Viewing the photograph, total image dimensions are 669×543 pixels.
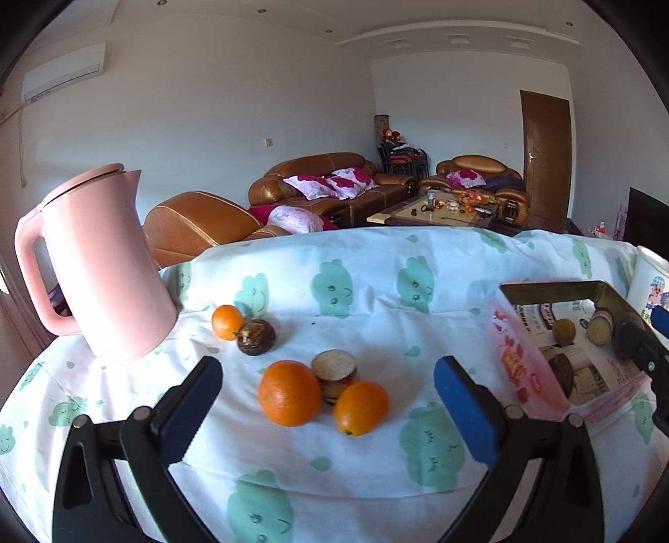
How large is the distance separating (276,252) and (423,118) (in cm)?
448.7

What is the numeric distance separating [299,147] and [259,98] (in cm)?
81.5

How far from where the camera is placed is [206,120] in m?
1.826

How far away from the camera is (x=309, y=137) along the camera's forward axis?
2.856 meters

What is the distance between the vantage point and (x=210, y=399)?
0.087m

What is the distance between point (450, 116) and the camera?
3.124 meters

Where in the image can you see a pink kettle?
[100,267]

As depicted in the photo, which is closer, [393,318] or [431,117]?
[393,318]

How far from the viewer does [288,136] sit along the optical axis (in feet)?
8.591

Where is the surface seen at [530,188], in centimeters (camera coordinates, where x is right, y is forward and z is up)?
(325.6, 290.0, 155.6)

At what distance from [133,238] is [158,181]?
6.794 feet

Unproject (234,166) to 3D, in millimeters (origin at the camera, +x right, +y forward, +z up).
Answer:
(-922, 2235, 1195)

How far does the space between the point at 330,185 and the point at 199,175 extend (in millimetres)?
1288

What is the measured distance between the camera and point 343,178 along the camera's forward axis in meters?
2.703

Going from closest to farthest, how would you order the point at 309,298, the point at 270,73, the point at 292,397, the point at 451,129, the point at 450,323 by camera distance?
the point at 292,397 < the point at 450,323 < the point at 309,298 < the point at 270,73 < the point at 451,129

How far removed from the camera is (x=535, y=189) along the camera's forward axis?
9.341 feet

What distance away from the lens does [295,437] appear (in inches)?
6.02

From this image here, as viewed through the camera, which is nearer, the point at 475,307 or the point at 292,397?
the point at 292,397

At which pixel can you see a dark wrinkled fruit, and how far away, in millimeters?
(255, 336), 226 millimeters
